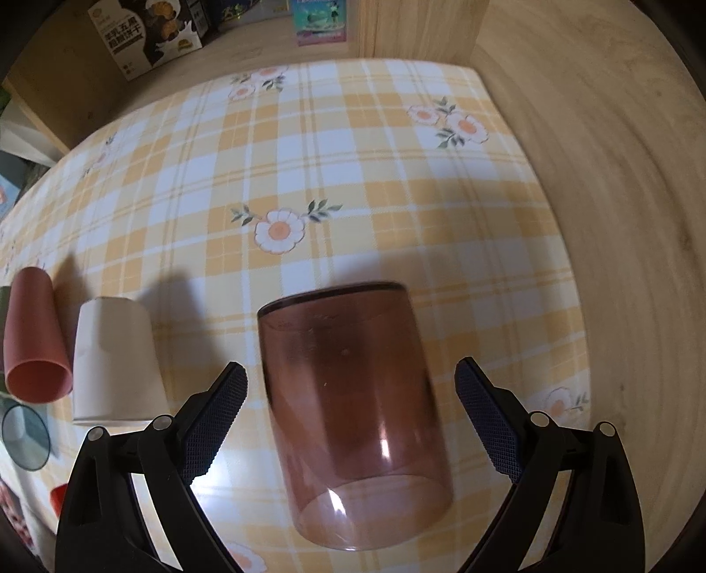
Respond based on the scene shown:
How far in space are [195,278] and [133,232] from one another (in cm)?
8.0

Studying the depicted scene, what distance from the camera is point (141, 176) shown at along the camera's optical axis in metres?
0.17

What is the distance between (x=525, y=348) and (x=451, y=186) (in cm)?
11.7

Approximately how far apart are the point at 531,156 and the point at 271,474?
0.988 ft

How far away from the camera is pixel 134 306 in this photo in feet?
0.38

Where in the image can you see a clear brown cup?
[353, 392]

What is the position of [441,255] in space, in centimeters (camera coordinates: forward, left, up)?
(15.4, -5.5, 2.2)

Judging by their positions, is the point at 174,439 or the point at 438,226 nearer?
the point at 174,439

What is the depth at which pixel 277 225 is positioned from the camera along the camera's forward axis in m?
0.16

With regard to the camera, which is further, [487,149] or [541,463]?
[487,149]

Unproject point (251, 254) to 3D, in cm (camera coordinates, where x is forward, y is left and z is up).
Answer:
(15.3, 5.7, 2.2)

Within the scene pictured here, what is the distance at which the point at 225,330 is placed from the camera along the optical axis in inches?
5.58

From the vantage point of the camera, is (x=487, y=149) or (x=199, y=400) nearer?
(x=199, y=400)

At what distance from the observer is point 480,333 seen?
143mm

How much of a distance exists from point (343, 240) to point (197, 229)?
97mm

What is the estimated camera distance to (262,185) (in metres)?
0.16

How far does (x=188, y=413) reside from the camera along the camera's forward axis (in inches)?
2.81

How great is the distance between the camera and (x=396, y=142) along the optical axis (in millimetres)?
175

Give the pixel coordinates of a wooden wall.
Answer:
(618, 220)
